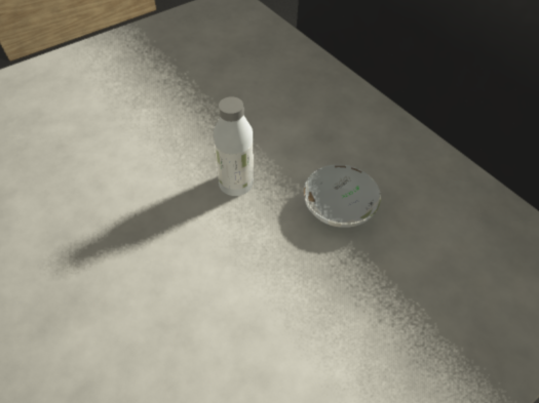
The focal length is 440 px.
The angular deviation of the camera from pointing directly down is 38 deg.
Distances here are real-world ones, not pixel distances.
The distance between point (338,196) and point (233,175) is 6.1 in.
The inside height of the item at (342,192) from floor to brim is 1.0 in.
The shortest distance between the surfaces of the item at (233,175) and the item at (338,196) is 3.0 in.
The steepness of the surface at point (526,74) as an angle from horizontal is 90 deg.
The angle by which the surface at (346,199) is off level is 0 deg.
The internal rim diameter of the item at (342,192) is 4.0 in.
